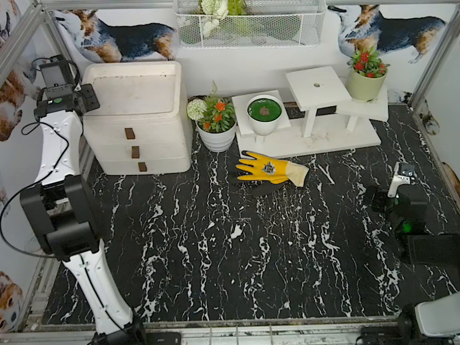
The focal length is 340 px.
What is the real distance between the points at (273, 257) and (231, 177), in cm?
27.3
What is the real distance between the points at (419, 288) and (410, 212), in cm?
25.8
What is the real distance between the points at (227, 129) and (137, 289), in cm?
49.1
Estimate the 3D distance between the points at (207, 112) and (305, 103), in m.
0.299
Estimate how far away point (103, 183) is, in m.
1.043
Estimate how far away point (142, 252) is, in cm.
90.2
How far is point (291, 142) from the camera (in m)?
1.119
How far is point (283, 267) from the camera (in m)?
0.872
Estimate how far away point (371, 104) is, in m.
1.025
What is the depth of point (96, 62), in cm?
111.4
